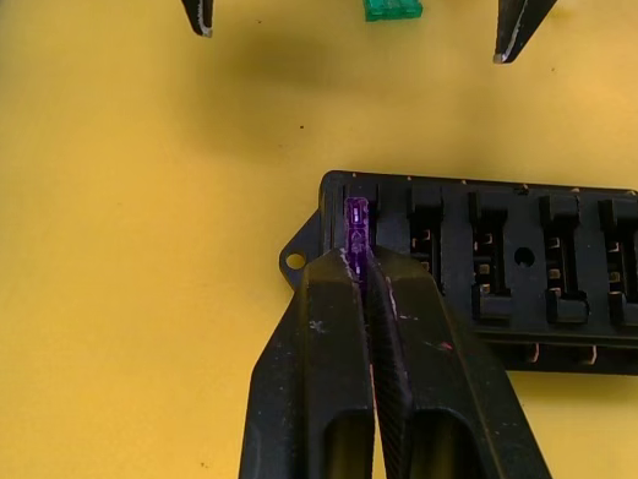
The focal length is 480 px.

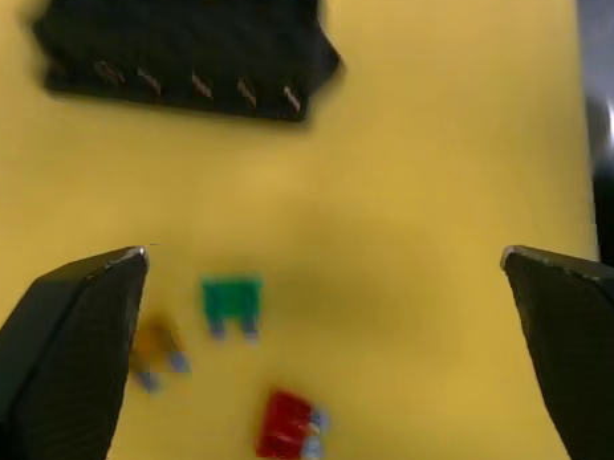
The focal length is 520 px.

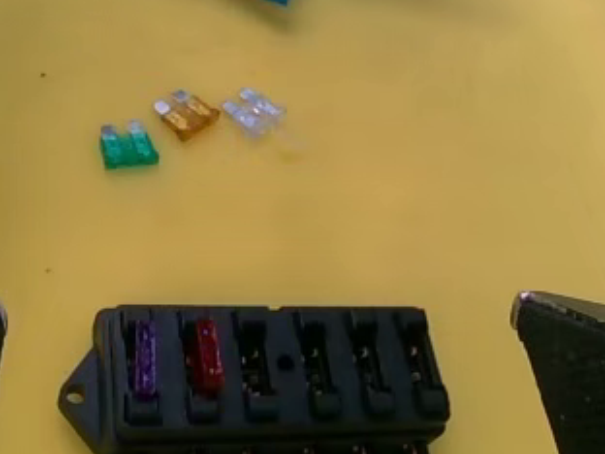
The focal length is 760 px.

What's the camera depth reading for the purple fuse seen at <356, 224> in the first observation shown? ~11.0 cm
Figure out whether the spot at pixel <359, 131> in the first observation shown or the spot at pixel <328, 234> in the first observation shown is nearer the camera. the spot at pixel <328, 234> in the first observation shown
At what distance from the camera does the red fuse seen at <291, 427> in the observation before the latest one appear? ~14.8 cm
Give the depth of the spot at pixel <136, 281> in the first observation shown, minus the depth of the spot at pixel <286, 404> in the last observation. -6.1 cm
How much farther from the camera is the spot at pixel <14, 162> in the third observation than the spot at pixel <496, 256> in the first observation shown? 11.0 cm
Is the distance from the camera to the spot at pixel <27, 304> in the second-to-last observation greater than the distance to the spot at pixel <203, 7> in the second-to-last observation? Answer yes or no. no
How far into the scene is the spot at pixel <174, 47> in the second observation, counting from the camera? ~16.3 cm
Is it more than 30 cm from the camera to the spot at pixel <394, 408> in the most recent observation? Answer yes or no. no
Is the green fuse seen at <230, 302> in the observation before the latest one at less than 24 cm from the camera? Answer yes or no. yes
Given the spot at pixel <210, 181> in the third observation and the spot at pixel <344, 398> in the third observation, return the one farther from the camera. the spot at pixel <210, 181> in the third observation
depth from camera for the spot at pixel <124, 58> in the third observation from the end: ~14.0 cm
